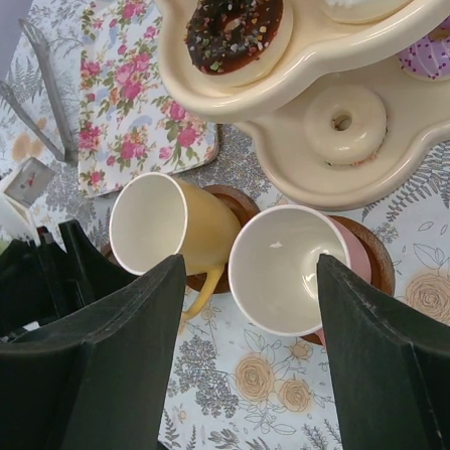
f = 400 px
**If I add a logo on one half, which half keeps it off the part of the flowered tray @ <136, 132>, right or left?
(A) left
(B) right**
(B)

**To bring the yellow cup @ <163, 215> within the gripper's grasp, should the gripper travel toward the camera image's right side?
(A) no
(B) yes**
(A)

